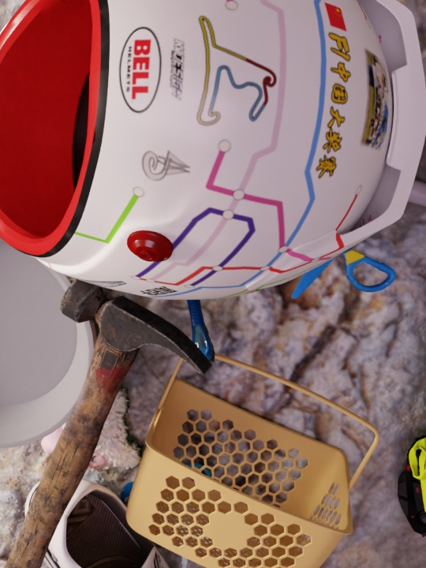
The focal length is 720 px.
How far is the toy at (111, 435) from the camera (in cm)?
69.8
